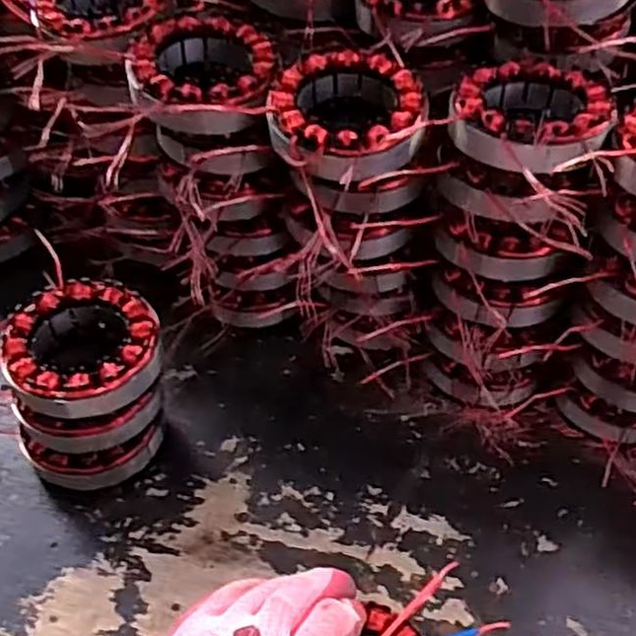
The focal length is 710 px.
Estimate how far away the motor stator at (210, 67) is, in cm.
41.8
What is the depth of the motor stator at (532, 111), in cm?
39.7
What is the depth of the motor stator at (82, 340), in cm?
41.7
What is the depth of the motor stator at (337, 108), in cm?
39.6
